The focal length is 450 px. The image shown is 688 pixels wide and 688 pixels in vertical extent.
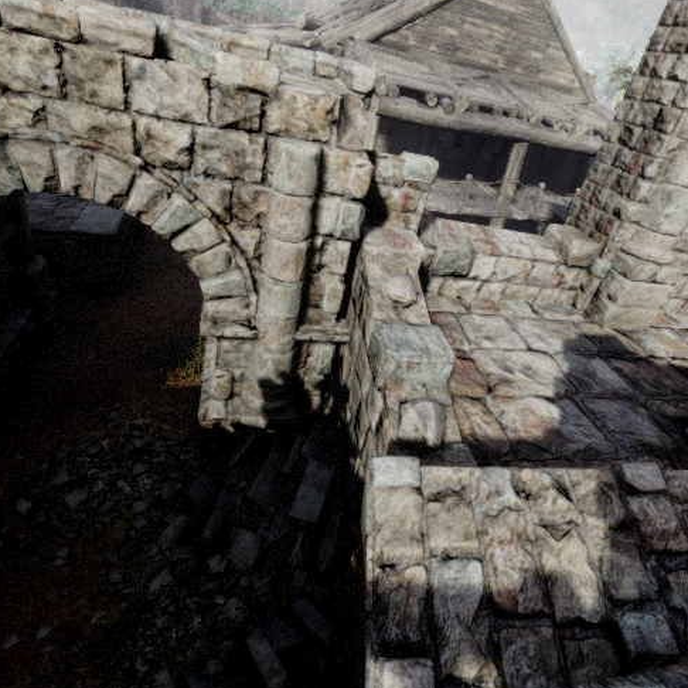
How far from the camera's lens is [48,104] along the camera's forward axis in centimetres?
409

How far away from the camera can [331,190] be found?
4.97 metres

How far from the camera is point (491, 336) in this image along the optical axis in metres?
6.57

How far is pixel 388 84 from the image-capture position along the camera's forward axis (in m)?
10.5

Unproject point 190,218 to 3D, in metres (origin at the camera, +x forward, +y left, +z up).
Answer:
(4.86, 1.62, 1.34)

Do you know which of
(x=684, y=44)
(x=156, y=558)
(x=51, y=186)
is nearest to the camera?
(x=51, y=186)

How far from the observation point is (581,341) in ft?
22.8

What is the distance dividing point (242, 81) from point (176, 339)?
5480mm

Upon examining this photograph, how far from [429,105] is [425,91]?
41 centimetres

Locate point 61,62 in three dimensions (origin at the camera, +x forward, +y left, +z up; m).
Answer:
(3.93, 2.42, 2.42)

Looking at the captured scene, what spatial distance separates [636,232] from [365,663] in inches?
288

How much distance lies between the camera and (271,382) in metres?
6.07

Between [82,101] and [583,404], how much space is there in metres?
6.30

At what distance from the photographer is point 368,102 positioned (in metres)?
12.6

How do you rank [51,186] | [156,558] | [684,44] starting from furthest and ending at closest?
[684,44]
[156,558]
[51,186]

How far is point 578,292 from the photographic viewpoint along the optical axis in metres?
7.79

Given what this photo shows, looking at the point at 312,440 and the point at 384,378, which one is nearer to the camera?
the point at 384,378

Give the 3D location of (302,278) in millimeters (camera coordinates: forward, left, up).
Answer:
(5339, 482, 788)

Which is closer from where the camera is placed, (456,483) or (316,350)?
(456,483)

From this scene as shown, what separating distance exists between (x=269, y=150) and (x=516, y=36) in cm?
1239

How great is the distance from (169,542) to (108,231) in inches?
243

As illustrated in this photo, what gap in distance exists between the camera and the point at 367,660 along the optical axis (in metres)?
2.44
